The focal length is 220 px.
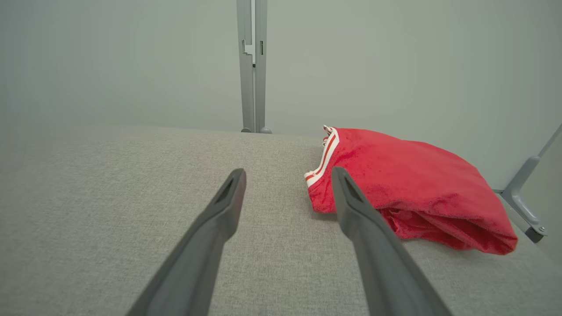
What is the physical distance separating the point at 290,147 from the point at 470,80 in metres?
0.63

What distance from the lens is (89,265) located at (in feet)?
0.61

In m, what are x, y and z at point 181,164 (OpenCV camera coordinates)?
(-0.143, 0.009, 0.316)

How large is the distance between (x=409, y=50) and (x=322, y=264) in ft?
2.12

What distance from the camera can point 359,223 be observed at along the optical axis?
7.7 cm

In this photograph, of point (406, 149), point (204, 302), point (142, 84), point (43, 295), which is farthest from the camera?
point (142, 84)

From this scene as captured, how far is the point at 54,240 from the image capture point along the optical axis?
0.661 ft

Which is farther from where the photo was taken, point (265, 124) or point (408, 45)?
point (265, 124)

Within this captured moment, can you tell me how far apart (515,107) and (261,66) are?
31.87 inches

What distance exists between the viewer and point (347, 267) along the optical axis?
0.20 metres

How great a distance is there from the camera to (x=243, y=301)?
17.3 centimetres

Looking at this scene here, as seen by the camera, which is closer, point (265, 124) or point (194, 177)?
point (194, 177)

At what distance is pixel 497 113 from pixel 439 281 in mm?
759

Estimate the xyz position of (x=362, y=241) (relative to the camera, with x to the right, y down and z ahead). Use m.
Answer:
(0.028, 0.028, 0.072)

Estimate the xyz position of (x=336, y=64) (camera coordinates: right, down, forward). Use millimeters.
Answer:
(169, -272, 625)

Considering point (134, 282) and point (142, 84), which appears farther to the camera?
point (142, 84)

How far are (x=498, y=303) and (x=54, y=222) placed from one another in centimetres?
44.8

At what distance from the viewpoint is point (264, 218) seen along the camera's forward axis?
243 millimetres

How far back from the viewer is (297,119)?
72.7 centimetres

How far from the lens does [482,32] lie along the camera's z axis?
0.55m

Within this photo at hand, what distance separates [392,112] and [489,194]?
52.9 cm

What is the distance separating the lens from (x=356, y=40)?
58.7cm

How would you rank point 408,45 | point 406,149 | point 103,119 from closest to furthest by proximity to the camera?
point 406,149
point 408,45
point 103,119
